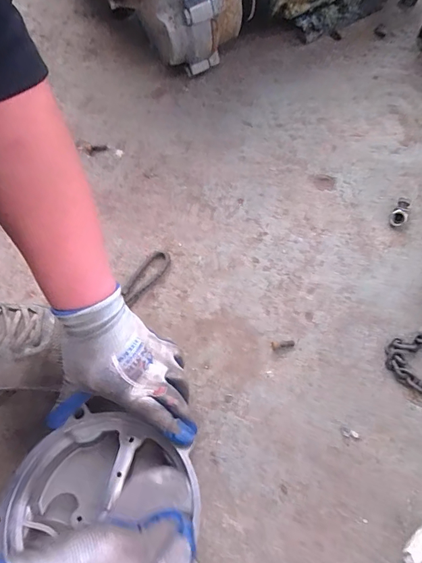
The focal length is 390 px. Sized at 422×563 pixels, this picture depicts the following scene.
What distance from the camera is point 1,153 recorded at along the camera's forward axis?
306 millimetres

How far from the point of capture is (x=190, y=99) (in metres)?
0.650

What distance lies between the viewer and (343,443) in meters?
0.465

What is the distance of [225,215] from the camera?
1.911 feet

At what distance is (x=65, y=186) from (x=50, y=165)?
2.0cm

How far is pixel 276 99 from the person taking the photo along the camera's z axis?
63.8 cm

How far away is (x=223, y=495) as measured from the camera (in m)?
0.457

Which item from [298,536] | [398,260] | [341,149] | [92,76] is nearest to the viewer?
[298,536]

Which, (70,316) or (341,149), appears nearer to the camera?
(70,316)

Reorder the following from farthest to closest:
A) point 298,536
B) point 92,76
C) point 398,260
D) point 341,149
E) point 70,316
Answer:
1. point 92,76
2. point 341,149
3. point 398,260
4. point 298,536
5. point 70,316

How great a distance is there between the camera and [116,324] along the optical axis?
1.362 feet

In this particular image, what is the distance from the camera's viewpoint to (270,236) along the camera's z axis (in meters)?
0.564

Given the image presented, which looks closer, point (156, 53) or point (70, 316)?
point (70, 316)

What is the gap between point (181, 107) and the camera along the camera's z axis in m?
0.652

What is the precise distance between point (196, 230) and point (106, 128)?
0.775 ft

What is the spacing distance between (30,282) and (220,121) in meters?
0.385

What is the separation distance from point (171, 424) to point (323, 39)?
0.667m

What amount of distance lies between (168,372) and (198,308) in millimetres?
122

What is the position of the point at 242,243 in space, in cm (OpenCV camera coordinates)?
(4.7, -5.4, 56.4)

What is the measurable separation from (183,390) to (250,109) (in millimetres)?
456

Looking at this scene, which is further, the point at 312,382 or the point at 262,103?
the point at 262,103

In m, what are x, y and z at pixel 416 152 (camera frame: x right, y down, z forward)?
(0.325, -0.202, 0.603)

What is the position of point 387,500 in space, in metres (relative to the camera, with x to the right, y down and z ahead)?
(0.211, 0.262, 0.442)
